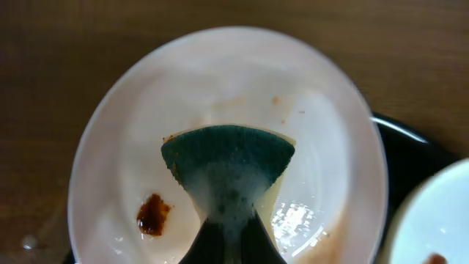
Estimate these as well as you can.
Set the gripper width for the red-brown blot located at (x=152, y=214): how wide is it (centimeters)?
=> The red-brown blot located at (x=152, y=214): about 1.7 cm.
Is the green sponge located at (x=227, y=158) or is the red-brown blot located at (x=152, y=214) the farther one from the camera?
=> Looks like the red-brown blot.
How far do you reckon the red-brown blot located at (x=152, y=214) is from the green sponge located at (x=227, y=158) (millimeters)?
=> Around 94 mm.
